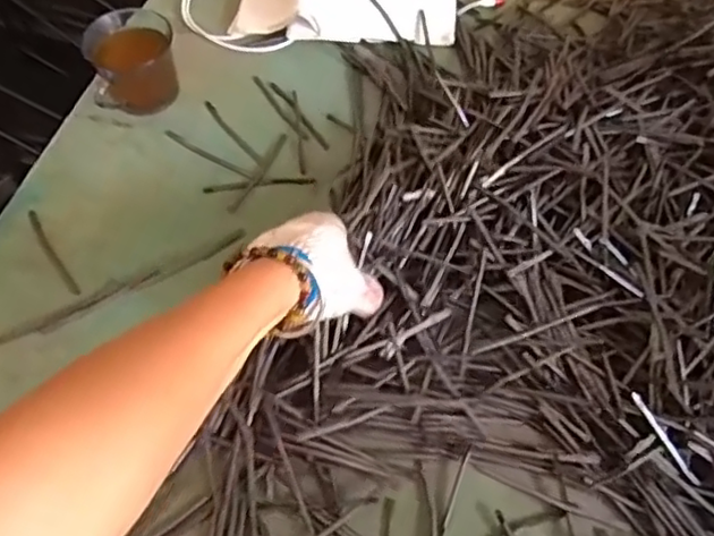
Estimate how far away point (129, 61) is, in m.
0.61
